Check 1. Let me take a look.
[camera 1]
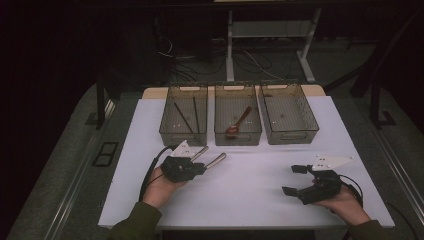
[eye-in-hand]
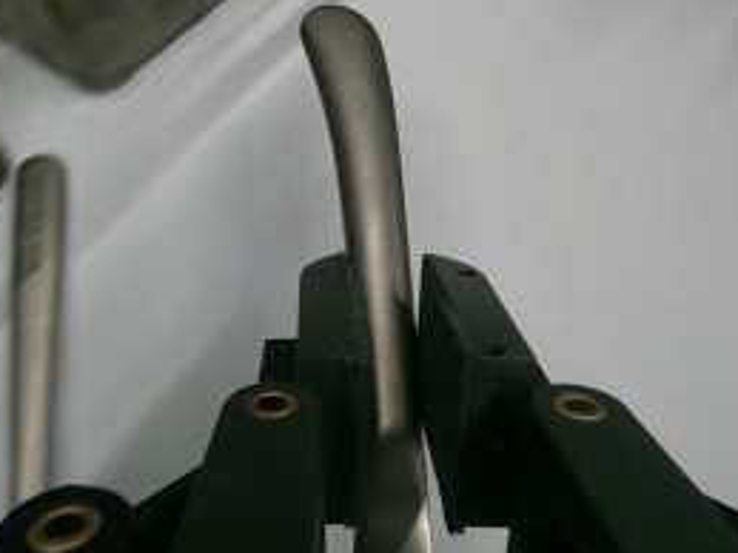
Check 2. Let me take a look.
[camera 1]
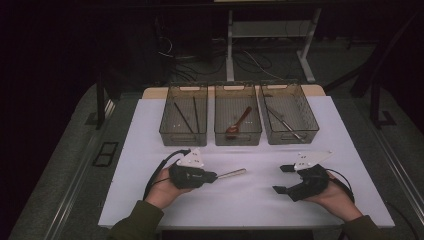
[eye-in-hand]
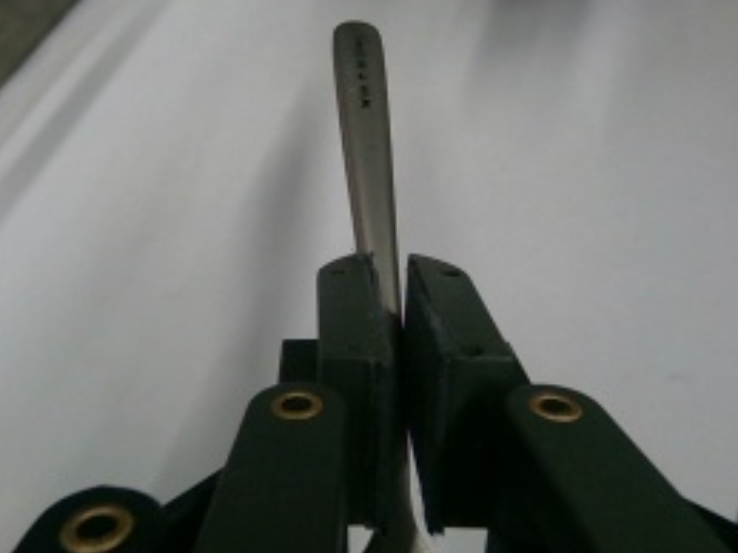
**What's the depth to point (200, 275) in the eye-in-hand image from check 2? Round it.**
0.18 m

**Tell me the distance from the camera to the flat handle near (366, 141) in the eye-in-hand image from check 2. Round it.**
0.13 m

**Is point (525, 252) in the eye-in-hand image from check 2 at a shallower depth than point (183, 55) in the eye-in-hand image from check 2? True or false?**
true

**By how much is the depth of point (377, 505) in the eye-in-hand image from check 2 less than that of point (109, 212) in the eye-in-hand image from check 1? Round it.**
0.08 m

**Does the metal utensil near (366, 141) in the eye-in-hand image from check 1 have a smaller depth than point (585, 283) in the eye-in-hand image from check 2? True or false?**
true

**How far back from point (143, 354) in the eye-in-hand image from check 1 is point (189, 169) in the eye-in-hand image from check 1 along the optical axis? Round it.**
0.03 m

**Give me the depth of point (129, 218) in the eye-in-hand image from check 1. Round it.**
0.16 m

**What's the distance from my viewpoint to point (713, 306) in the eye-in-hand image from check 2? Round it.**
0.19 m

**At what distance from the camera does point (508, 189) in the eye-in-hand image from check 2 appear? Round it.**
0.21 m

